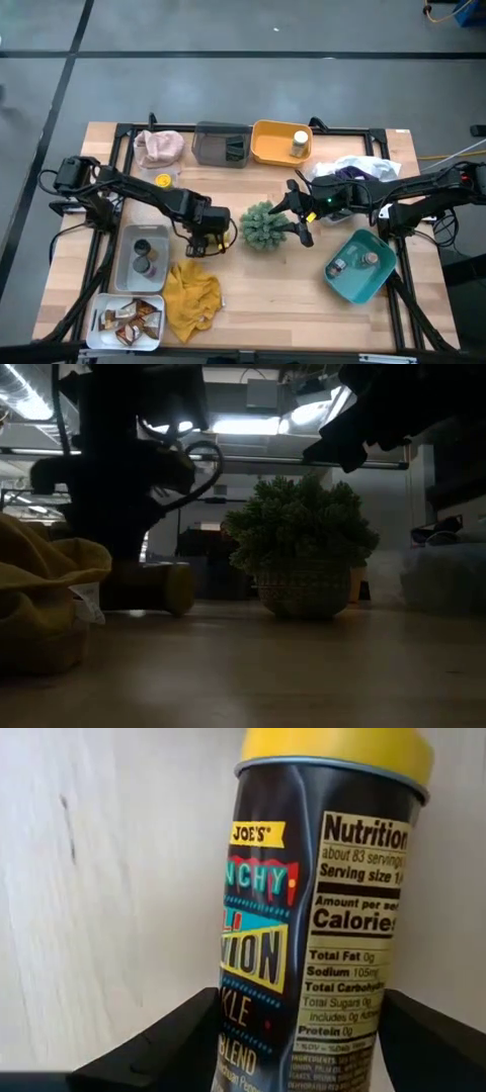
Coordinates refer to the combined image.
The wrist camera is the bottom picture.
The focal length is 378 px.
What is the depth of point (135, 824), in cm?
12.8
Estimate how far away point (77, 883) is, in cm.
13.3
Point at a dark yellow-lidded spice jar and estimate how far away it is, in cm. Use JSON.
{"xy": [316, 949], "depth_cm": 8.1}
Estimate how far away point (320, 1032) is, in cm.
8.5
